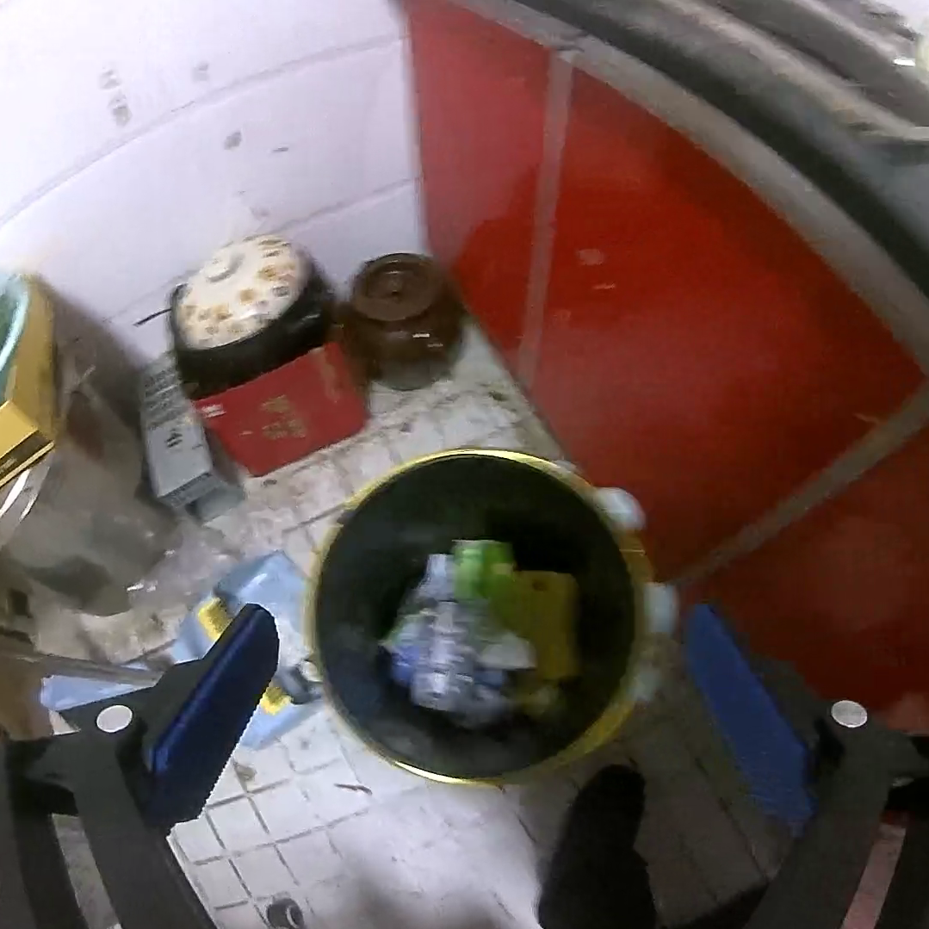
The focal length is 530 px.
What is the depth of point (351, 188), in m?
0.818
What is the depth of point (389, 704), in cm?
42.4
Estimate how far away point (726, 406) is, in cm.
41.6
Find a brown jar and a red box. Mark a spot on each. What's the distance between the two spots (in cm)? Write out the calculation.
Brown jar: at (405, 312), depth: about 84.8 cm
Red box: at (300, 409), depth: about 83.1 cm
Difference in the image plane: about 23.5 cm
Depth difference = 84.8 - 83.1 = 1.7 cm
Straight-line distance = sqrt(difference in the image plane^2 + depth difference^2) = sqrt(23.5^2 + 1.7^2) = 23.6 cm
